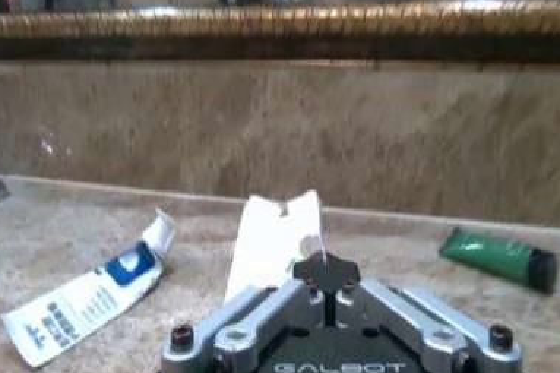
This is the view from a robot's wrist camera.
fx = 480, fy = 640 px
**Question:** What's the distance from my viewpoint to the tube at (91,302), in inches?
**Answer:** about 15.4 inches

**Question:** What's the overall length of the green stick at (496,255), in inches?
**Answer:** about 3.8 inches

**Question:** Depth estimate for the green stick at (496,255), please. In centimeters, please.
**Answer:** about 42.1 centimeters

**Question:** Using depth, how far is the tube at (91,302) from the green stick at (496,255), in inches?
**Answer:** about 13.7 inches

